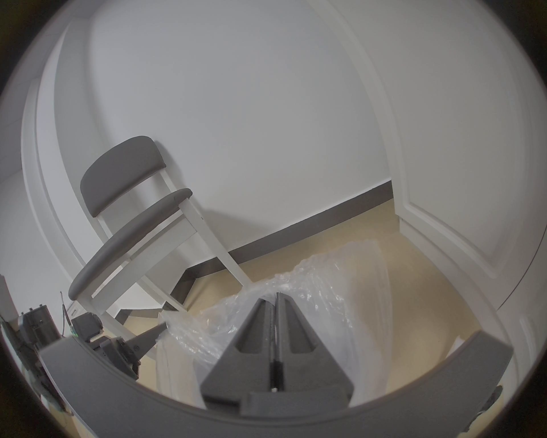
camera to the surface at column 392, row 268 longer than camera to the surface at column 201, row 292? Format: JSON
=> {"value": false}
Now find how far the surface at column 201, row 292 is from the surface at column 392, row 268. Give it in centimetres. Format: JSON
=> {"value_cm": 84.3}
For this image, determine the depth of the surface at column 223, row 286. Give it in centimetres. Format: JSON
=> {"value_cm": 66.1}
please estimate depth for the surface at column 365, row 111
Give it in centimetres. Format: JSON
=> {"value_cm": 42.9}
Pick the nearer of the surface at column 249, row 120 and the surface at column 171, row 196. Format: JSON
=> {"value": "surface at column 171, row 196"}
